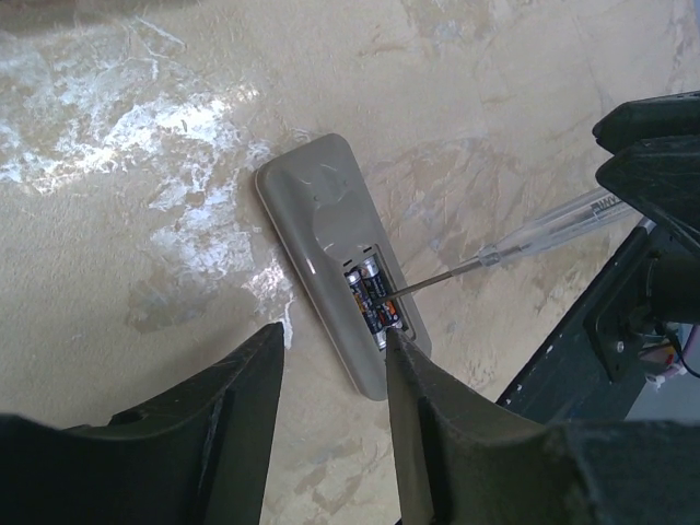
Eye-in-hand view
1. Operator question: is the thin screwdriver on the right of the gripper?
Options: No | Yes
Yes
2. Operator question: is the battery near (x=368, y=268) on the right of the gripper?
Options: Yes | No
Yes
3. Forward distance along the gripper's pointing direction, fingertips to the battery near (x=368, y=268)?
Options: 55 millimeters | 99 millimeters
55 millimeters
4. camera to the thin screwdriver distance pls
Options: 139 millimeters | 87 millimeters | 55 millimeters
139 millimeters
